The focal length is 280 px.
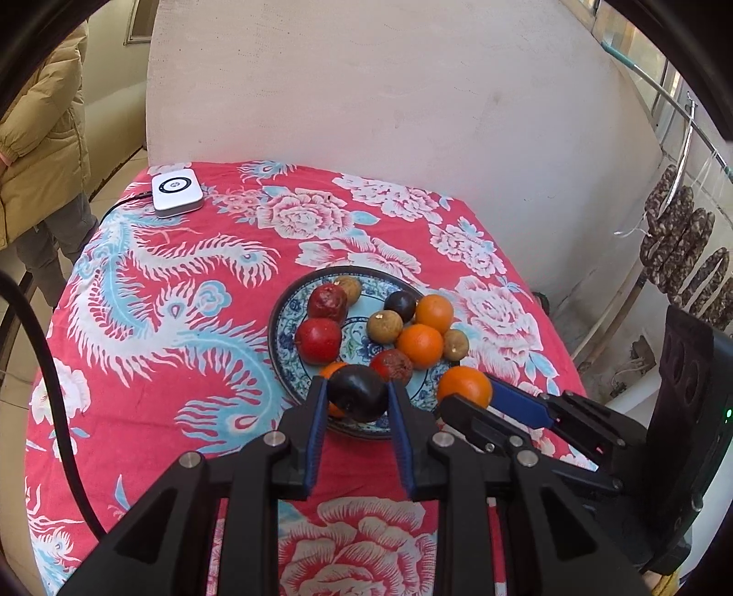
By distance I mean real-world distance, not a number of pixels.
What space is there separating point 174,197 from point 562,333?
1226 mm

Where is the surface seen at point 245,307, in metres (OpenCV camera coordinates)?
(-0.084, -0.005, 0.208)

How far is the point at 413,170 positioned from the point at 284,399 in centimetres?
41.1

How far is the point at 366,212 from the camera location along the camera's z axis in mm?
348

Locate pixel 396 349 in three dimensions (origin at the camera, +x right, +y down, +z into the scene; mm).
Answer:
(32, 26, 202)

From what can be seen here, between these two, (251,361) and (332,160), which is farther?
(332,160)

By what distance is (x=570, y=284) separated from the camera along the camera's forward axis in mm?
826

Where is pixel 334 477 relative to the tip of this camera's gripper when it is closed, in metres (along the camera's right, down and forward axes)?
(-0.011, 0.064, 0.019)

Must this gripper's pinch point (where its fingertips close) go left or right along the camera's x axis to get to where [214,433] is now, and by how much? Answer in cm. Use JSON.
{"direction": "left", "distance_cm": 8.4}

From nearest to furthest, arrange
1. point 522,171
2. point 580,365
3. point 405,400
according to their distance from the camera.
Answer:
point 405,400, point 522,171, point 580,365

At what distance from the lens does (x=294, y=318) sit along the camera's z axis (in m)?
0.206

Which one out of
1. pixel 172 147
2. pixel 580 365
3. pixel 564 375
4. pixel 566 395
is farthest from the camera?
pixel 580 365

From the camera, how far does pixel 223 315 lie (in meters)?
0.197

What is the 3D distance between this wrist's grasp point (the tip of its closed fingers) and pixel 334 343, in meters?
0.049

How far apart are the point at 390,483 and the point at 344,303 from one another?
0.127 m

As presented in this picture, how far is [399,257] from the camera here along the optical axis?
30.5 cm

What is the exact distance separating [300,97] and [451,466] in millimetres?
414

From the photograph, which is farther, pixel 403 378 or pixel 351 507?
pixel 403 378

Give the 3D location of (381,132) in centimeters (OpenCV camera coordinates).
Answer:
(4.2, -27.3, 35.7)

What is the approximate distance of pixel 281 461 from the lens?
0.238 ft

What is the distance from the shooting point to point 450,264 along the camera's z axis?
1.073 feet

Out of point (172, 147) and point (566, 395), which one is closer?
point (566, 395)

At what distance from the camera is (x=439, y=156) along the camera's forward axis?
403 millimetres

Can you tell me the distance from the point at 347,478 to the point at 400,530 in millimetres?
50

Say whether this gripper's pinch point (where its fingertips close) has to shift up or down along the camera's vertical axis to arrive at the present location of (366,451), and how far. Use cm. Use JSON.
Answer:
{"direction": "down", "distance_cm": 5.4}

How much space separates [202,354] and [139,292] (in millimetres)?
88

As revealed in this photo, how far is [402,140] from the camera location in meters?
0.374
